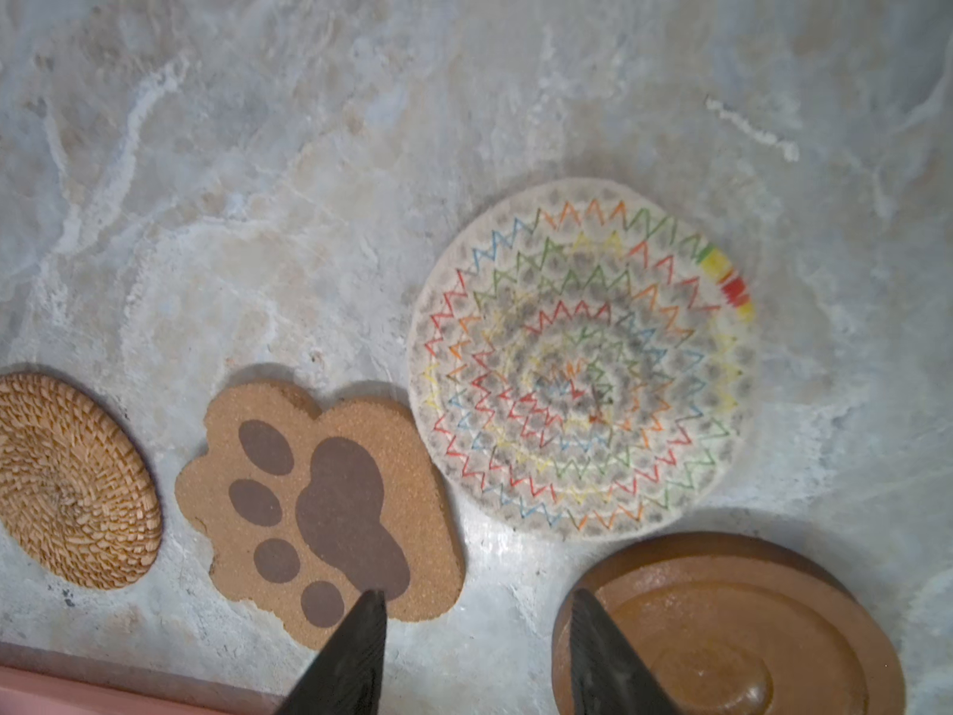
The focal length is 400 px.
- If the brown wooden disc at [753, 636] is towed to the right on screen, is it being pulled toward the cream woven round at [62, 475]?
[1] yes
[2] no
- 2
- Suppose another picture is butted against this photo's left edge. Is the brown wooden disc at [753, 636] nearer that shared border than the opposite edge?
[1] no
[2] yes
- 1
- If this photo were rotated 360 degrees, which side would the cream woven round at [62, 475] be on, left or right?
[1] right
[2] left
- 2
